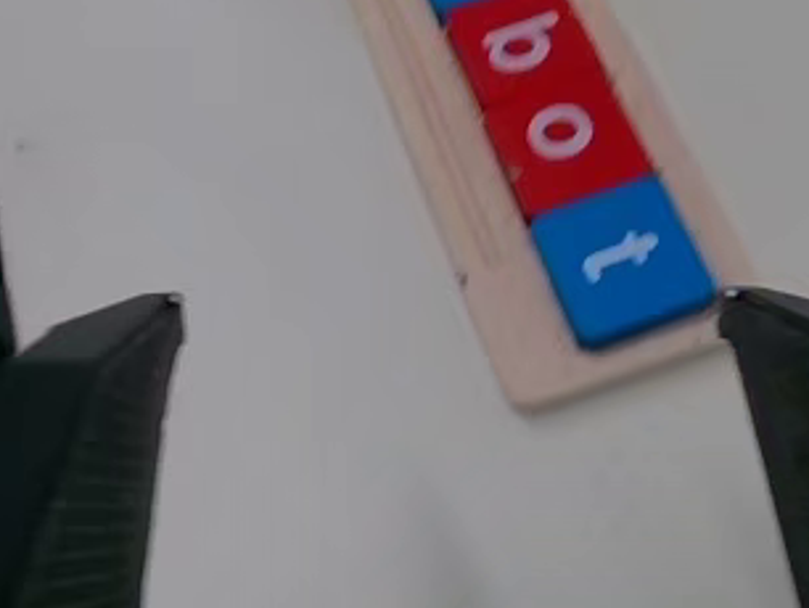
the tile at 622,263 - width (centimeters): 3
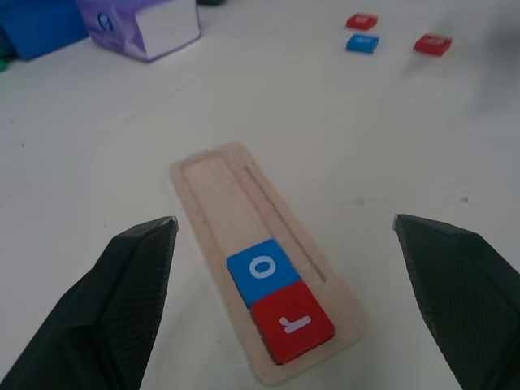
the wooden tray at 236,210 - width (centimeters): 6
